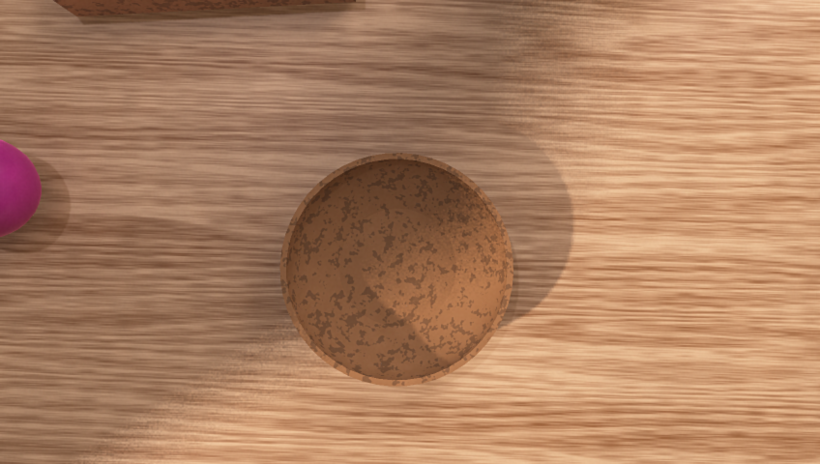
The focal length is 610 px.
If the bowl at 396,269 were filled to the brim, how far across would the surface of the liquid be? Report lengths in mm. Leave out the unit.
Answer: 90
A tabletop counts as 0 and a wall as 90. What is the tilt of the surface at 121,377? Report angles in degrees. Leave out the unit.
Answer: 0
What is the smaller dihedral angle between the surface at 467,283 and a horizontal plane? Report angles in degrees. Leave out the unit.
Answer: 30
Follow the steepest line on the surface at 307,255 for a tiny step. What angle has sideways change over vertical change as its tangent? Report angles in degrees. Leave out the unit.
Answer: 49
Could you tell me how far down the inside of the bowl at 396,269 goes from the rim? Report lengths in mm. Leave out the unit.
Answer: 20
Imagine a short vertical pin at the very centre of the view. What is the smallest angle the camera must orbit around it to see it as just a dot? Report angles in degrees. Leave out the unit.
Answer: 1
